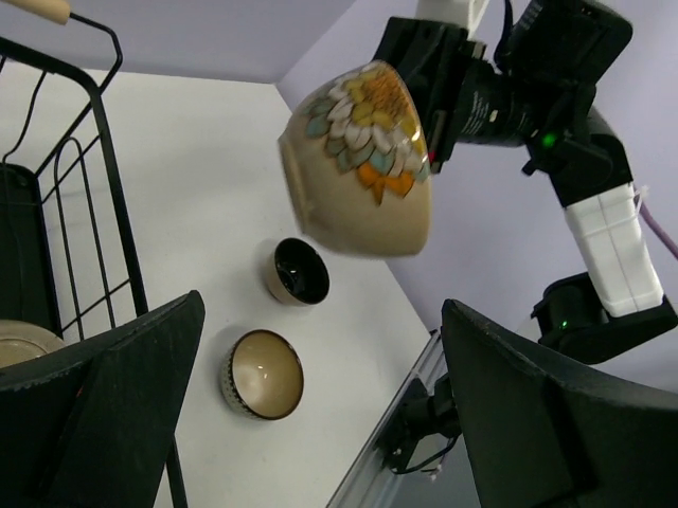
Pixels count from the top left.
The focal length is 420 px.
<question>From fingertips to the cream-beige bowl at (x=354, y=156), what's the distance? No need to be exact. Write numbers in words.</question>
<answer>eight centimetres</answer>
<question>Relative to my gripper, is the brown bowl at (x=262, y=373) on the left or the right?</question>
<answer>left</answer>
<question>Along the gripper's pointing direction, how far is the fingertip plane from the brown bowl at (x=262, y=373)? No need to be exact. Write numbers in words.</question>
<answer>fifteen centimetres</answer>
